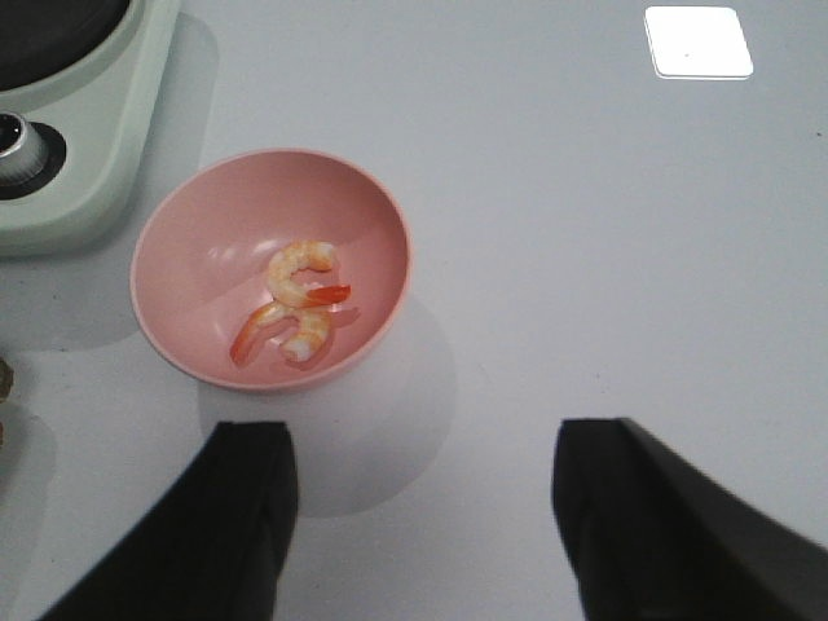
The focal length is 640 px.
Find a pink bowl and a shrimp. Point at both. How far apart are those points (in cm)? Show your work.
Pink bowl: pixel (208, 242), depth ≈ 34.3 cm
Shrimp: pixel (300, 255), depth ≈ 35.7 cm
Offset in the image plane ≈ 4.7 cm
Depth offset = 35.7 − 34.3 = 1.4 cm
Distance = √(offset in the image plane² + depth offset²) = √(4.7² + 1.4²) = 4.9 cm
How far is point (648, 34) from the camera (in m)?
0.471
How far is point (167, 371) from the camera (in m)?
0.346
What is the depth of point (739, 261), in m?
0.379
